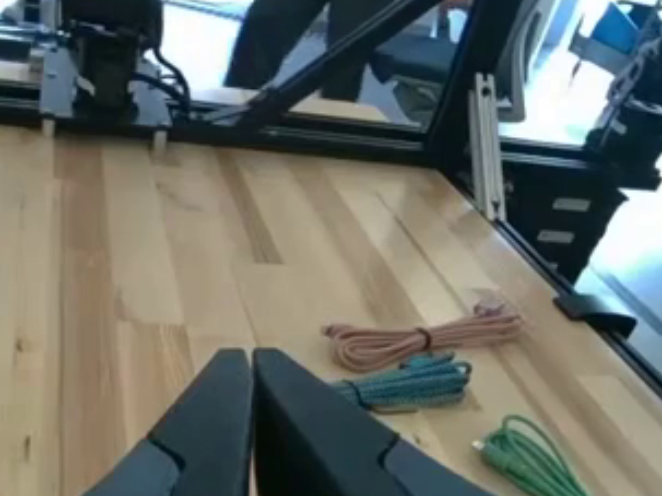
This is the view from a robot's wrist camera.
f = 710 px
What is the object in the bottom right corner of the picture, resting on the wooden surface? It is a green cable that has been looped into a coil.
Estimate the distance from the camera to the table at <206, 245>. 0.544 metres
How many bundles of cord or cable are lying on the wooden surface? Three bundles
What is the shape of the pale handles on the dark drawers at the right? Rectangular
